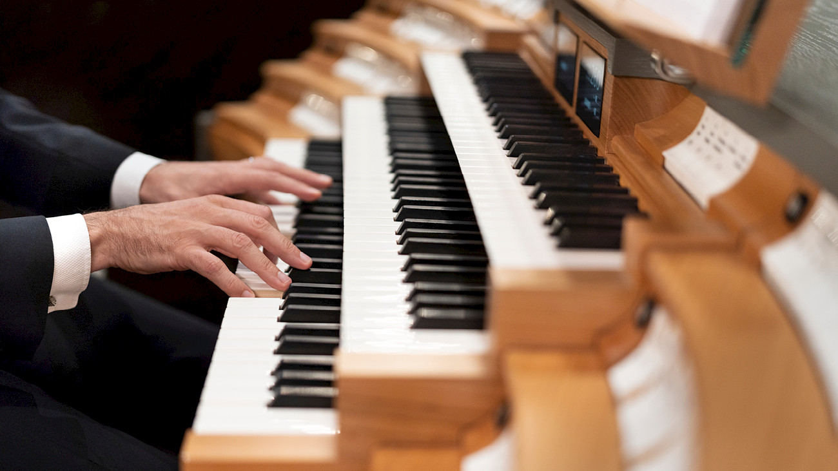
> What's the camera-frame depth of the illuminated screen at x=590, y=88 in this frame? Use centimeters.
110.8 centimeters
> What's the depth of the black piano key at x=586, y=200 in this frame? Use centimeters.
91.6 centimeters
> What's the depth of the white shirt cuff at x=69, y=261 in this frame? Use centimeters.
94.2 centimeters
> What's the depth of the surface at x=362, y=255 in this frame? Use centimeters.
99.2 centimeters
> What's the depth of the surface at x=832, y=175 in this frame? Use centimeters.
75.2 centimeters
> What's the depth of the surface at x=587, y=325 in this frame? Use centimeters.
80.4 centimeters
